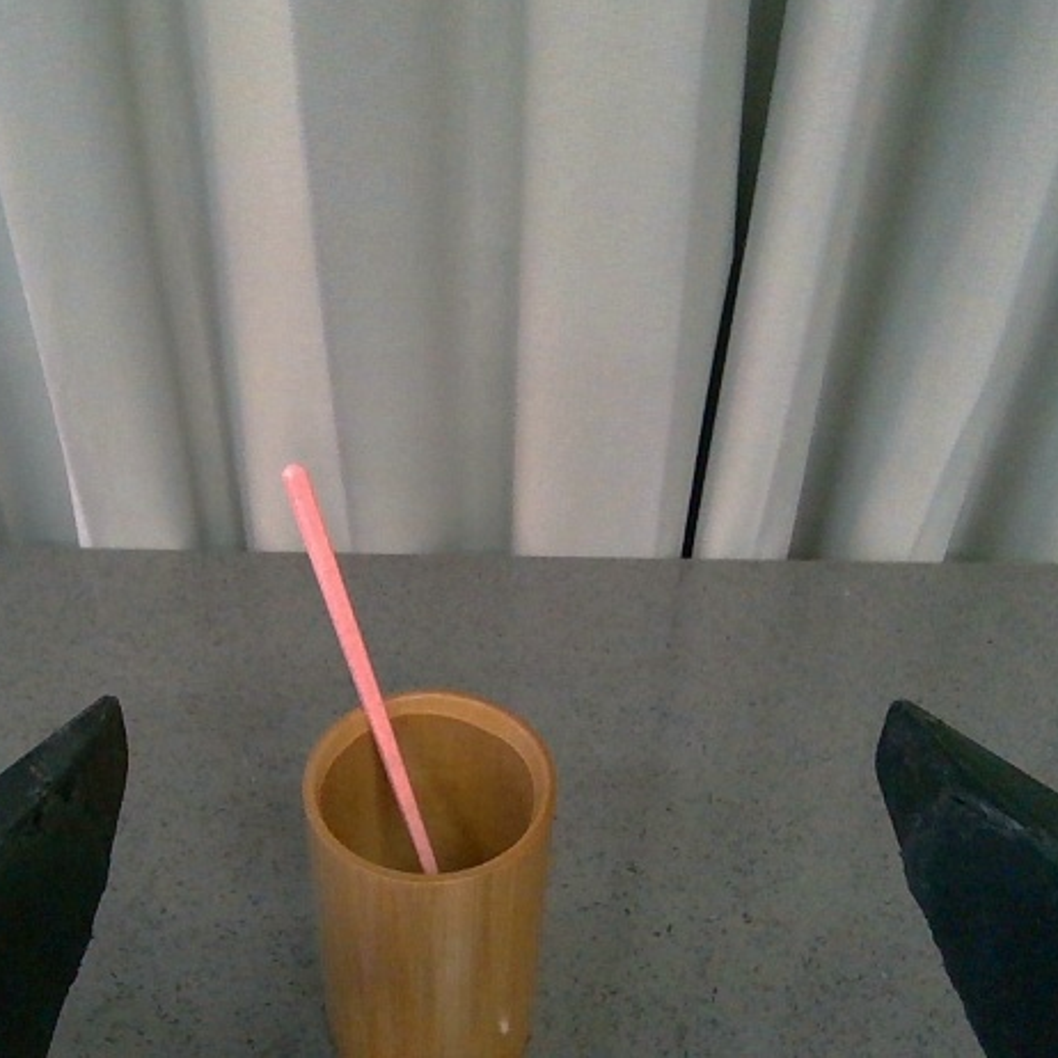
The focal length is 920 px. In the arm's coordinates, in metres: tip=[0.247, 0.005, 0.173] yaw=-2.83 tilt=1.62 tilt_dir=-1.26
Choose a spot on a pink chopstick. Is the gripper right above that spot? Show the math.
Pink chopstick: at (356, 646)
Going straight down, the gripper lands: below the image
Gap right in the image ~ -0.031 m
Gap up in the image ~ 0.176 m
Image right, in the arm's axes = (cos(yaw), sin(yaw)) = (cos(-2.83), sin(-2.83)) = (-0.952, -0.307)
Image up, in the arm's axes = (-sin(yaw), cos(yaw)) = (0.307, -0.952)
Move = gap right * image right + gap up * image up = -0.031 * (-0.952, -0.307) + 0.176 * (0.307, -0.952) = (0.084, -0.158) m
Goal = tip + move = (0.247, 0.005) + (0.084, -0.158) = (0.331, -0.153) m
Length of the move = sqrt(0.084**2 + (-0.158)**2) = 0.179 m
Lined up (within 0.02 m)? 0.179 >= 0.02, so no
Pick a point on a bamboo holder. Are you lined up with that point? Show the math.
Bamboo holder: at (431, 898)
Going straight down, the gripper lands: below the image
Gap right in the image ~ -0.008 m
Gap up in the image ~ 0.103 m
Image right, in the arm's axes = (cos(yaw), sin(yaw)) = (cos(-2.83), sin(-2.83)) = (-0.952, -0.307)
Image up, in the arm's axes = (-sin(yaw), cos(yaw)) = (0.307, -0.952)
Move = gap right * image right + gap up * image up = -0.008 * (-0.952, -0.307) + 0.103 * (0.307, -0.952) = (0.039, -0.096) m
Goal = tip + move = (0.247, 0.005) + (0.039, -0.096) = (0.286, -0.091) m
Length of the move = sqrt(0.039**2 + (-0.096)**2) = 0.104 m
Lined up (within 0.02 m)? 0.104 >= 0.02, so no
